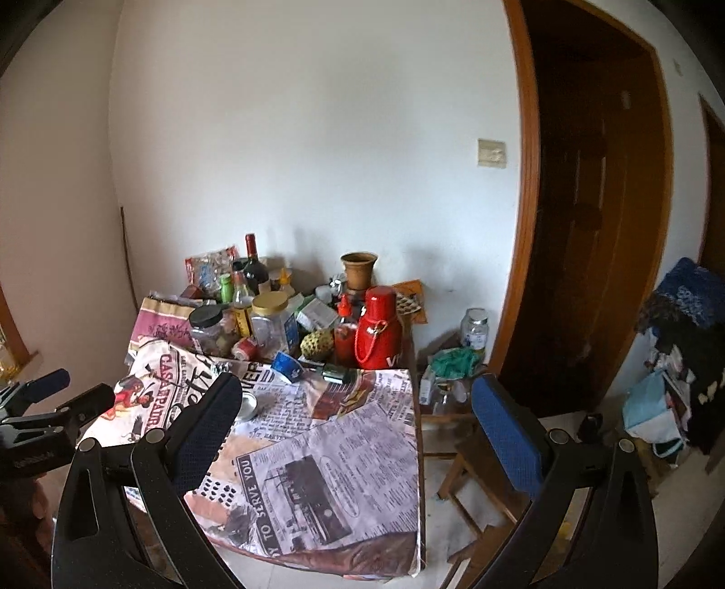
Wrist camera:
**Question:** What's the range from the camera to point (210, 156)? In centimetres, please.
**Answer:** It's about 73 cm away.

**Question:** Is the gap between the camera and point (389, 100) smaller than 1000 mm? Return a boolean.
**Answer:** True

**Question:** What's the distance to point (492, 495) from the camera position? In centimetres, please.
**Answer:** The camera is 53 cm from point (492, 495).

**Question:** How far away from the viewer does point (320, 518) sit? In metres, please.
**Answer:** Somewhere near 0.32 m.

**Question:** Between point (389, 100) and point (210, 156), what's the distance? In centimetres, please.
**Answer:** Somewhere around 58 cm.

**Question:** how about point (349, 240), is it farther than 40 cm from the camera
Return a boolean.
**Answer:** True

